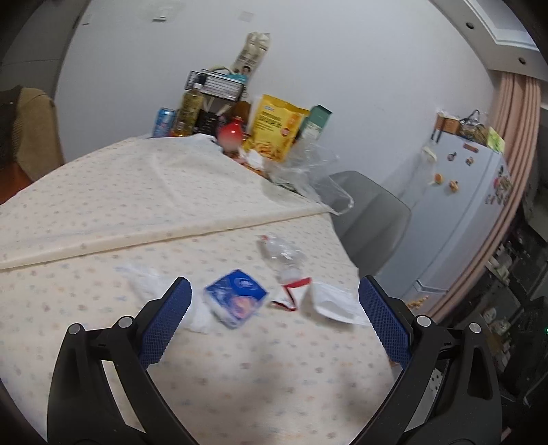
Work out how far pixel (380, 60) is from the camera's viewpoint.
A: 243.8 cm B: 47.6 cm C: 82.1 cm D: 141.5 cm
=> C: 82.1 cm
Out of pixel (136, 185) and pixel (320, 159), which is closer in?
A: pixel (136, 185) B: pixel (320, 159)
=> A: pixel (136, 185)
Pixel (275, 171) or pixel (292, 108), farther from camera?
A: pixel (292, 108) B: pixel (275, 171)
=> A: pixel (292, 108)
